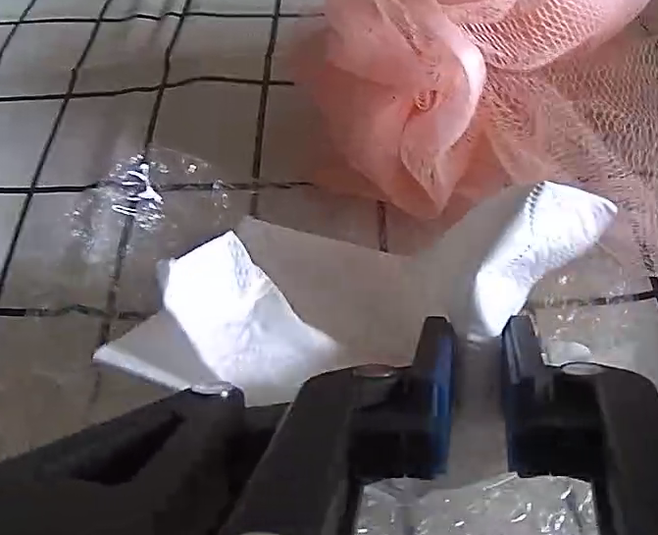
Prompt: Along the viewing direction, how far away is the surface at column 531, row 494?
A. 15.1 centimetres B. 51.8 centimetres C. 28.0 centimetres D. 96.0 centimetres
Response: A

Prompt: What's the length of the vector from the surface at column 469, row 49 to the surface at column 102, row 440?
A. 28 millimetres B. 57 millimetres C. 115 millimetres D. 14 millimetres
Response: C

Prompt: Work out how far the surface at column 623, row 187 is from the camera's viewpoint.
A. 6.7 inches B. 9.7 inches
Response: A

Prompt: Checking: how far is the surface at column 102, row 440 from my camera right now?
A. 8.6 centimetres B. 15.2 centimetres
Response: A

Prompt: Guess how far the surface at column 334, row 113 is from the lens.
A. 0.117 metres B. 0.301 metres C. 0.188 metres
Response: C

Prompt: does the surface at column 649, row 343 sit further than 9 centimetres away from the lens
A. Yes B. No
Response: A

